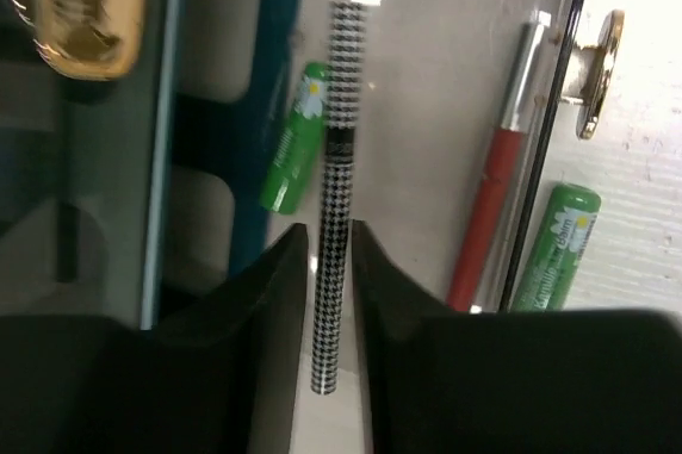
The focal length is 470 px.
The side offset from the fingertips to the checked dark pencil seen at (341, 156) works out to 4 mm to the right.
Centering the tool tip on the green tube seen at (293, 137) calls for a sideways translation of 17 mm to the left.
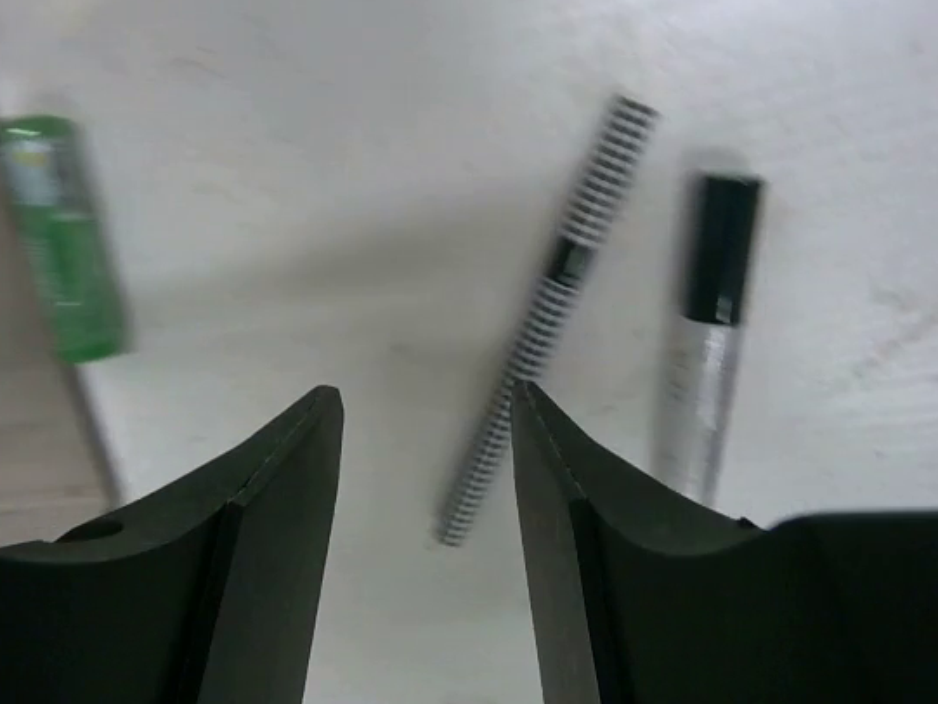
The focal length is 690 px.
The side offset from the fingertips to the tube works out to 101 mm to the left.
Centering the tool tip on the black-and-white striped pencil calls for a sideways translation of 33 mm to the right.
